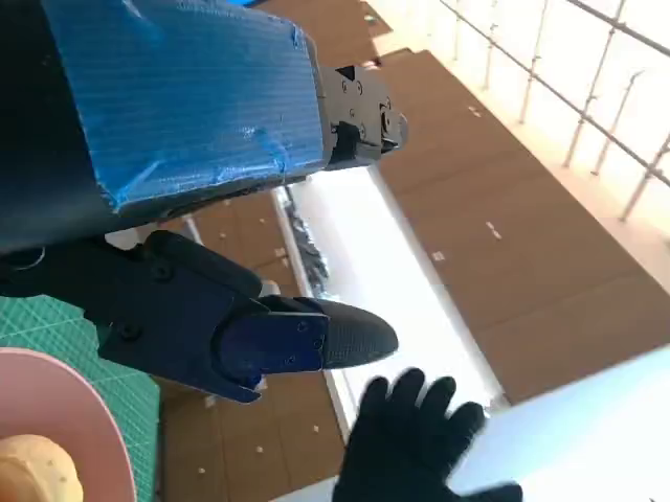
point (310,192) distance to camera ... 320.4 cm
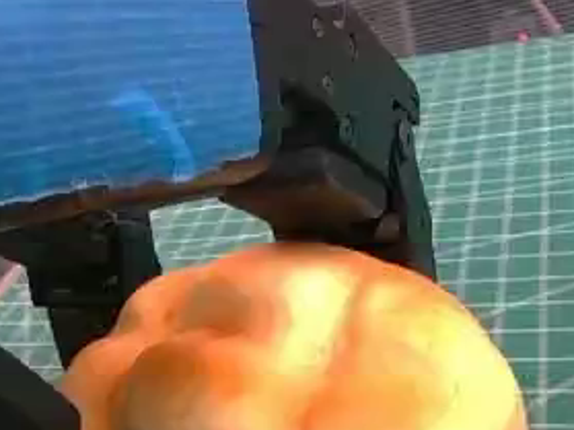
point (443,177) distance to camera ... 24.3 cm
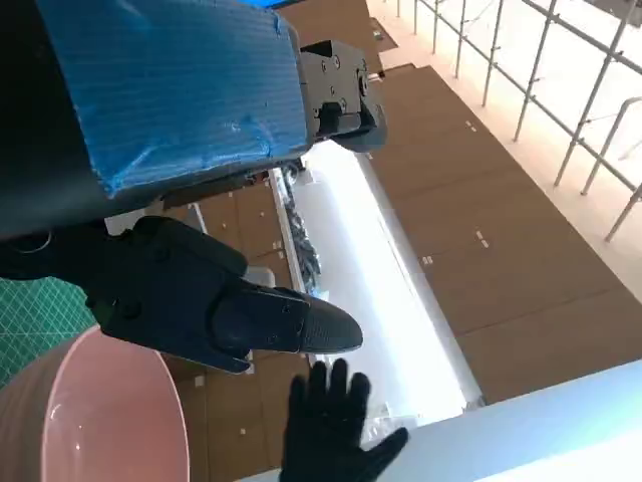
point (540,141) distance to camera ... 299.1 cm
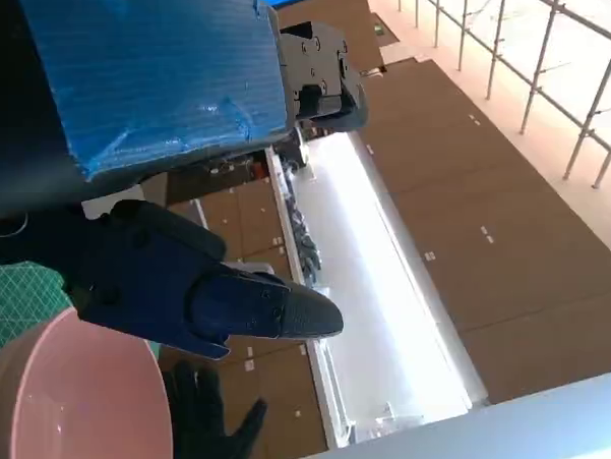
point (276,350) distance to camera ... 200.1 cm
